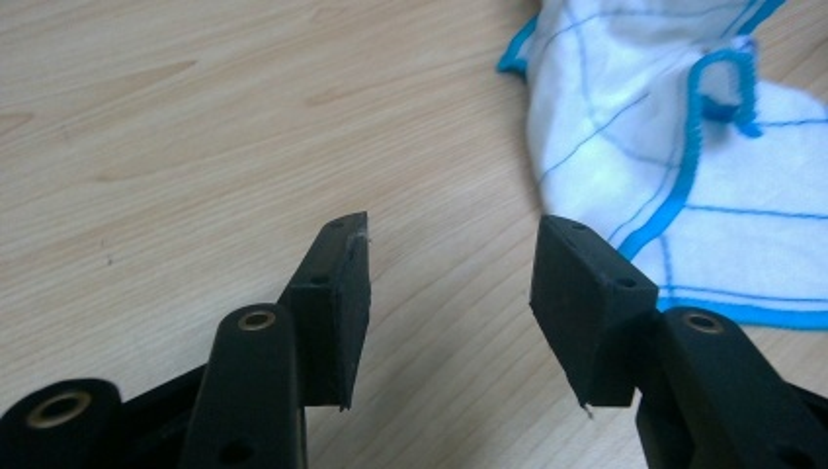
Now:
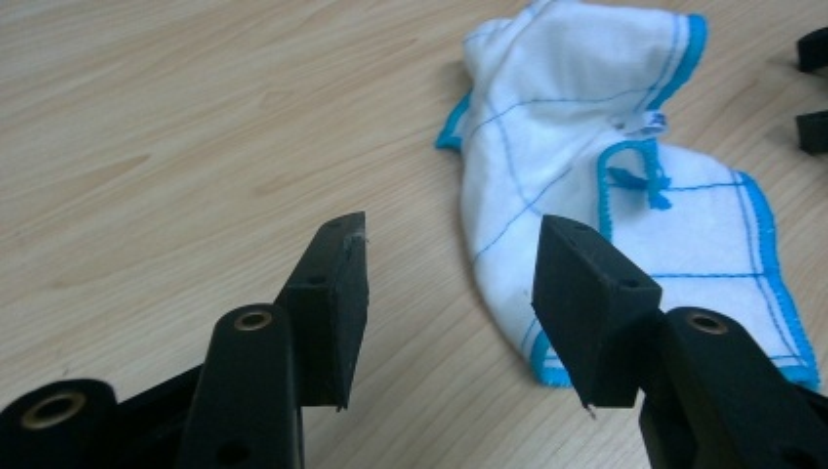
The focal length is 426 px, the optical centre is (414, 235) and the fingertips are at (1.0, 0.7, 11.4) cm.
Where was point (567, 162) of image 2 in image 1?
[644, 87]
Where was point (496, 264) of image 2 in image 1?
[566, 183]
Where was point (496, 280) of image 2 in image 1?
[566, 199]
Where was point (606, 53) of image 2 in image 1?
out of view
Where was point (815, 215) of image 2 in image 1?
out of view
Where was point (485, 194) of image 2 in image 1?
[557, 109]
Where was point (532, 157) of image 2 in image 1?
[607, 77]
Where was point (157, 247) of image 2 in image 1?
[204, 148]
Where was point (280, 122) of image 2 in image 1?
[332, 37]
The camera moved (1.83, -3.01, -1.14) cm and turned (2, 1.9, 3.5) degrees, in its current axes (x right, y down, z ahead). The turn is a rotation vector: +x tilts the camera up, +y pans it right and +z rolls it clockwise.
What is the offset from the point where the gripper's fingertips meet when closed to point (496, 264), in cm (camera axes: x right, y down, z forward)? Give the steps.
Match in image 1: (566, 183)
Lens distortion: small
Corrected for the turn = (566, 183) rotated by (-2, -1.9, -3.5) degrees = (547, 190)
Disparity in y = 190 − 264 = -74 px
Pixels from centre = 190 − 235 = -45 px
Depth = (focal length × move down − pixels from centre × move ahead) / disparity = (426 × (-3.01) − (-45) × (-1.14)) / (-74) = (-1282.26 − 51.3) / (-74) = -1333.56 / (-74) = 18.0 cm
Right of the camera = (x − centre x) × depth / focal length = (496 − 414) × 18.0 / 426 = 3.5 cm
Down from the camera = (y − centre y) × depth / focal length = (264 − 235) × 18.0 / 426 = 1.2 cm
From the fingertips = (right, down, depth) − fingertips = (3.5, 1.2, 18.0) − (1.0, 0.7, 11.4) = (2.5, 0.5, 6.6) cm
Would closing now pinch that exact spot? no
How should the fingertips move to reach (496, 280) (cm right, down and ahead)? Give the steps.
Match in image 1: (566, 199)
Lens distortion: small
Corrected for the turn = (566, 199) rotated by (-2, -1.9, -3.5) degrees = (548, 206)
Disparity in y = 206 − 280 = -74 px
Pixels from centre = 206 − 235 = -29 px
Depth = (focal length × move down − pixels from centre × move ahead) / disparity = (426 × (-3.01) − (-29) × (-1.14)) / (-74) = (-1282.26 − 33.06) / (-74) = -1315.32 / (-74) = 17.8 cm
Right of the camera = (x − centre x) × depth / focal length = (496 − 414) × 17.8 / 426 = 3.4 cm
Down from the camera = (y − centre y) × depth / focal length = (280 − 235) × 17.8 / 426 = 1.9 cm
From the fingertips = (right, down, depth) − fingertips = (3.4, 1.9, 17.8) − (1.0, 0.7, 11.4) = (2.4, 1.2, 6.4) cm
Would closing now pinch that exact spot? no
